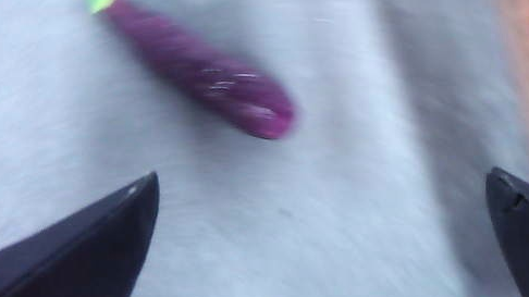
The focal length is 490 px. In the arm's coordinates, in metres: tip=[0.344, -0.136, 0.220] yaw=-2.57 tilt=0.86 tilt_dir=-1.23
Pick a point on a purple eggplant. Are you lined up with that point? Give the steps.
Purple eggplant: pixel (237, 91)
Where the gripper would land if lowered straight down: (241, 274)
Offset right in the image ≈ -0.015 m
Offset up in the image ≈ 0.105 m
Image right, in the arm's axes = (cos(yaw), sin(yaw)) = (cos(-2.57), sin(-2.57)) = (-0.841, -0.541)
Image up, in the arm's axes = (-sin(yaw), cos(yaw)) = (0.541, -0.841)
Move = offset right × image right + offset up × image up = -0.015 × (-0.841, -0.541) + 0.105 × (0.541, -0.841) = (0.069, -0.080) m
New position = tip + move = (0.344, -0.136) + (0.069, -0.080) = (0.413, -0.216) m
Length of the move = √(0.069² + (-0.080)²) = 0.106 m
Lined up (within 0.02 m)? 0.106 ≥ 0.02, so no
